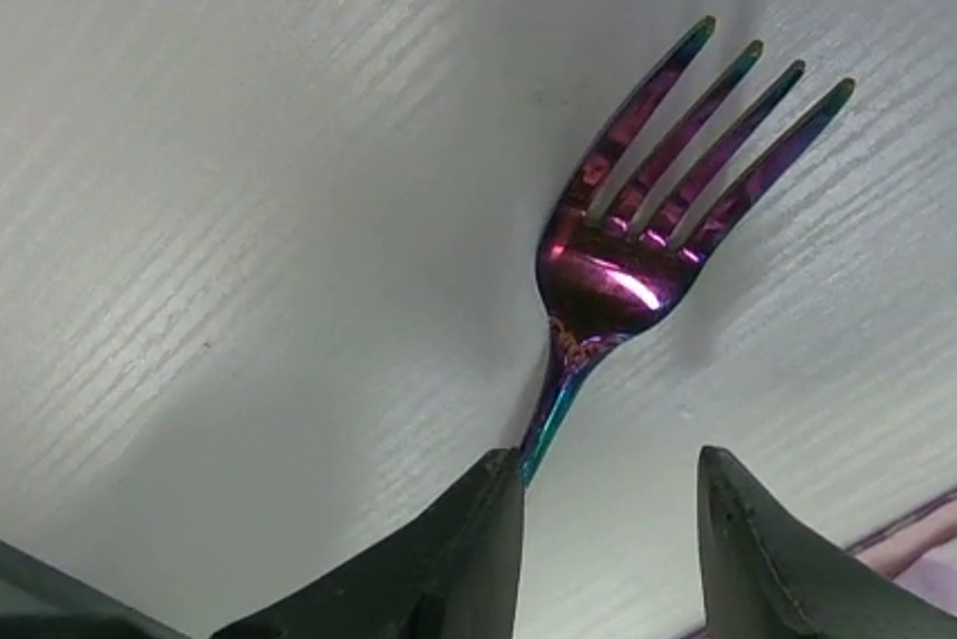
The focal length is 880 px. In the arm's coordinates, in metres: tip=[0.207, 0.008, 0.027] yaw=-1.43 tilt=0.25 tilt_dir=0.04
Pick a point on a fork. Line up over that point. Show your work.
Fork: pixel (635, 223)
Spot straight below the gripper: (605, 404)
Gap right in the image ≈ 0.005 m
Gap up in the image ≈ 0.039 m
Image right, in the arm's axes = (cos(yaw), sin(yaw)) = (cos(-1.43), sin(-1.43)) = (0.140, -0.990)
Image up, in the arm's axes = (-sin(yaw), cos(yaw)) = (0.990, 0.140)
Move = gap right · image right + gap up · image up = 0.005 · (0.140, -0.990) + 0.039 · (0.990, 0.140) = (0.039, 0.001) m
New position = tip + move = (0.207, 0.008) + (0.039, 0.001) = (0.246, 0.009) m
Length of the move = √(0.039² + 0.001²) = 0.039 m
Lined up to begin with (within 0.02 m)? 0.039 ≥ 0.02, so no
